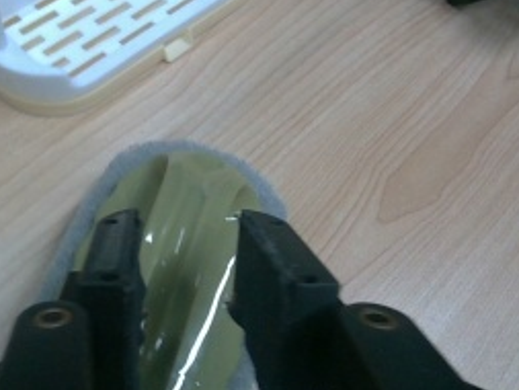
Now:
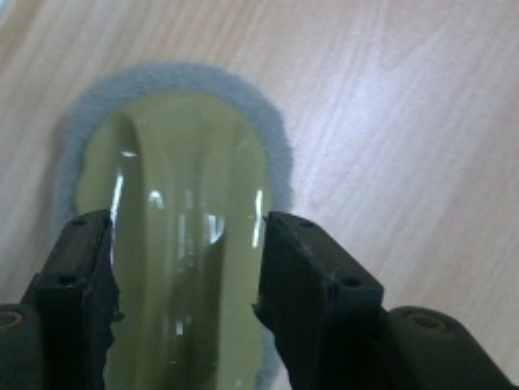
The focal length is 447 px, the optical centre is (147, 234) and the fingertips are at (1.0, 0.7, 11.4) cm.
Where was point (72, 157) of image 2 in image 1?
[107, 185]
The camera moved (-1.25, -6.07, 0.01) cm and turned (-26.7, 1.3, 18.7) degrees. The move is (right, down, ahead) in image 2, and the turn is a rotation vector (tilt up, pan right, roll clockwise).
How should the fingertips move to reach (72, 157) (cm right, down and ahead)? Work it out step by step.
In image 1: (107, 185)
Lens distortion: small
Without the rotation = (107, 185) rotated by (26.7, -1.3, -18.7) degrees = (35, -30)
Disparity in y = -30 − 157 = -187 px
Pixels from centre = -30 − 234 = -264 px
Depth = (focal length × move down − pixels from centre × move ahead) ÷ disparity = (447 × (-6.07) − (-264) × 0.01) ÷ (-187) = (-2713.29 − (-2.64)) ÷ (-187) = -2710.65 ÷ (-187) = 14.5 cm
Right of the camera = (x − centre x) × depth ÷ focal length = (72 − 147) × 14.5 ÷ 447 = -2.4 cm
Down from the camera = (y − centre y) × depth ÷ focal length = (157 − 234) × 14.5 ÷ 447 = -2.5 cm
Offset = (right, down, depth) − fingertips = (-2.4, -2.5, 14.5) − (1.0, 0.7, 11.4) = (-3.4, -3.2, 3.1) cm
If I closed now, would that point be between the fingertips? no
